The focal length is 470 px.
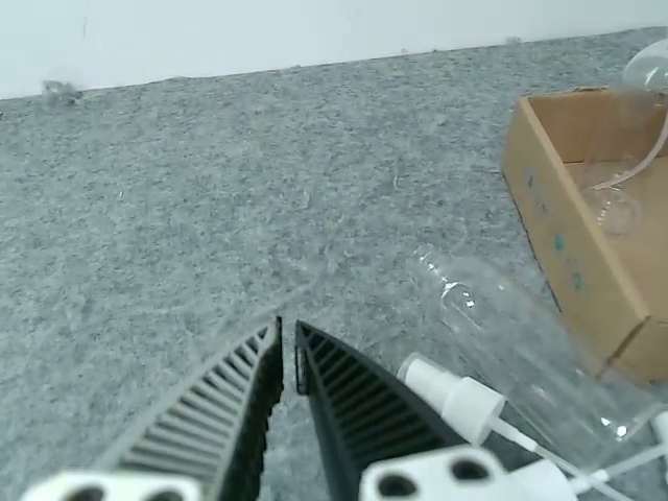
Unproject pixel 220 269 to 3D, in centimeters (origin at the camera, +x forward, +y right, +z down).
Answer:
(23.9, -5.7, 0.8)

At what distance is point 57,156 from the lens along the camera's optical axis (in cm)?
30.6

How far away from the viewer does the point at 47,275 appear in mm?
247

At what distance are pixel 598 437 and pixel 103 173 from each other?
0.292 metres

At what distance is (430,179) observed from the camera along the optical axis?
0.861 feet

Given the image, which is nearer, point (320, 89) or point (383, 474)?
point (383, 474)

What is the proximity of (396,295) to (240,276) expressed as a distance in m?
0.078

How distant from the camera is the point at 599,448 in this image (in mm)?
174

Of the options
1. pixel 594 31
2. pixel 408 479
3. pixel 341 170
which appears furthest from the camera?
pixel 594 31

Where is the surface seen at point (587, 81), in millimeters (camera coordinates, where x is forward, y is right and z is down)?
(322, 173, -117)

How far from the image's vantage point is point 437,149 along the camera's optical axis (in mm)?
277

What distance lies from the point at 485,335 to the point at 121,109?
28.6 centimetres

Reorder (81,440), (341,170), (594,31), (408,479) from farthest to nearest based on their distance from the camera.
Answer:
(594,31) → (341,170) → (81,440) → (408,479)

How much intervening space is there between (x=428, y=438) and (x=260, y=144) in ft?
0.810

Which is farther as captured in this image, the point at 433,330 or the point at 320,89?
the point at 320,89

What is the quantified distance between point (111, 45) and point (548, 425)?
380 mm

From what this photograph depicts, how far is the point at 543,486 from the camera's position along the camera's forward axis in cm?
15.5

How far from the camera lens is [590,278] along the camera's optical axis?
181 mm

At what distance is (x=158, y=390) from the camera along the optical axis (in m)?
0.204

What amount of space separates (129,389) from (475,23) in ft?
1.188

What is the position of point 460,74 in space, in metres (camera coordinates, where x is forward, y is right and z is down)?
(0.325, 0.088, -0.124)

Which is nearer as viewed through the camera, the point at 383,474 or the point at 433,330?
the point at 383,474

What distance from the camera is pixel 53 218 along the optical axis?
0.890ft
